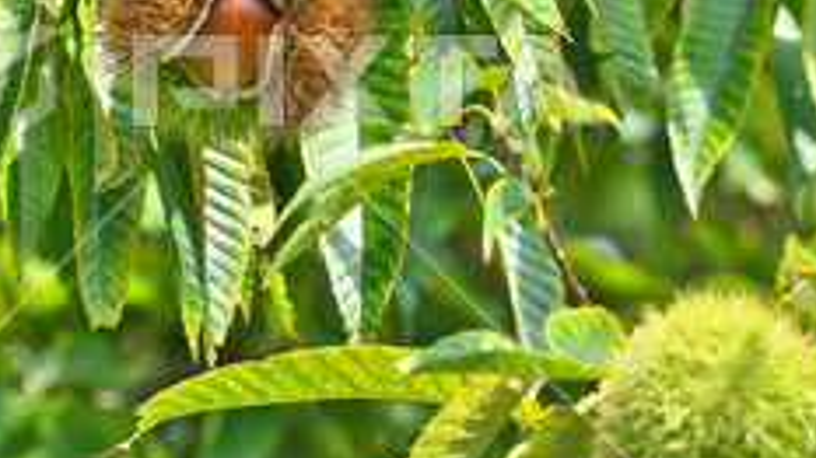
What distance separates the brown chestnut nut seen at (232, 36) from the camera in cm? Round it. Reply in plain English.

I'd say 59 centimeters.

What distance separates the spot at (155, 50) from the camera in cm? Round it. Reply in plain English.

I'd say 60 centimeters.

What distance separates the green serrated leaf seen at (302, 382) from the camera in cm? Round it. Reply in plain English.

I'd say 59 centimeters.

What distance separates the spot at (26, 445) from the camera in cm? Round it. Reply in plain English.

I'd say 92 centimeters.

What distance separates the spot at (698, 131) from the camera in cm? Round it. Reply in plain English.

I'd say 76 centimeters.

